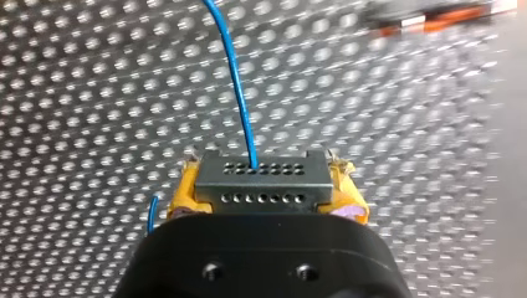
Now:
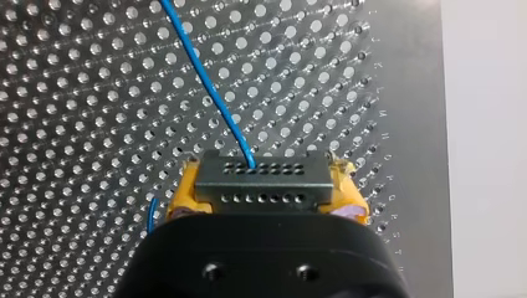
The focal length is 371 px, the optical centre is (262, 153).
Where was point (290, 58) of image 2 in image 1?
[399, 95]
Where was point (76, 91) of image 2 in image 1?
[168, 117]
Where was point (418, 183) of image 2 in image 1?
[521, 229]
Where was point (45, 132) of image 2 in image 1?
[131, 156]
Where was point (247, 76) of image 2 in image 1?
[351, 110]
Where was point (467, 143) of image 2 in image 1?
out of view
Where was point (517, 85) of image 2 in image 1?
out of view
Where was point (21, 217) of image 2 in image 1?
[95, 240]
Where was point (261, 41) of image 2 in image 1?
[370, 76]
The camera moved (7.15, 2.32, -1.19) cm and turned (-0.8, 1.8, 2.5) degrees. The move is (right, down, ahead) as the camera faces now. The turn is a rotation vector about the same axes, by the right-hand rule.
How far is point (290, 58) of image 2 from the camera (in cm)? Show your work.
In image 1: (399, 95)
Lens distortion: small
With the camera's turn undone = (399, 95) rotated by (0.8, -1.8, -2.5) degrees = (383, 85)
Disparity in x = 383 − 290 = 93 px
Pixels from centre = 383 − 262 = 121 px
Depth = (focal length × move right − pixels from centre × move ahead) / disparity = (371 × 7.15 − 121 × (-1.19)) / 93 = (2652.65 − (-143.99)) / 93 = 2796.64 / 93 = 30.1 cm
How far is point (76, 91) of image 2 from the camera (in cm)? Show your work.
In image 1: (168, 117)
Lens distortion: small
With the camera's turn undone = (168, 117) rotated by (0.8, -1.8, -2.5) degrees = (154, 116)
Disparity in x = 154 − 76 = 78 px
Pixels from centre = 154 − 262 = -108 px
Depth = (focal length × move right − pixels from centre × move ahead) / disparity = (371 × 7.15 − (-108) × (-1.19)) / 78 = (2652.65 − 128.52) / 78 = 2524.13 / 78 = 32.4 cm
